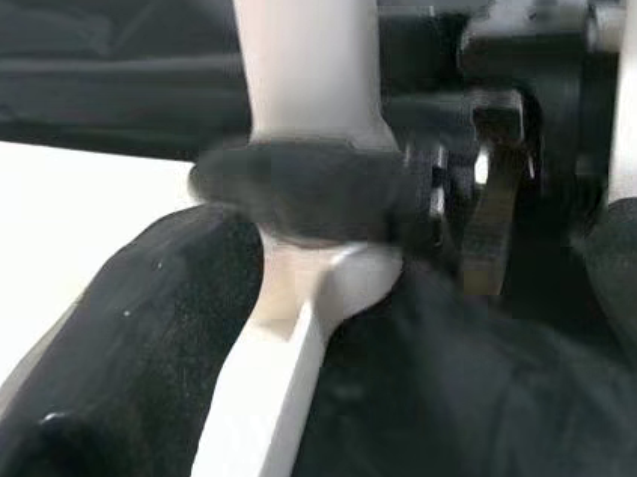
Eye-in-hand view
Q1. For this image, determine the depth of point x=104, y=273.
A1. 7.4 cm

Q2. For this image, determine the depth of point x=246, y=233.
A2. 9.5 cm

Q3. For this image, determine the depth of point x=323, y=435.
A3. 19.5 cm

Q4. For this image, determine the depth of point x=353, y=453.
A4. 19.1 cm

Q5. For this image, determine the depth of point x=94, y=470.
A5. 5.9 cm

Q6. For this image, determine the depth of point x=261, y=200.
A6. 13.5 cm

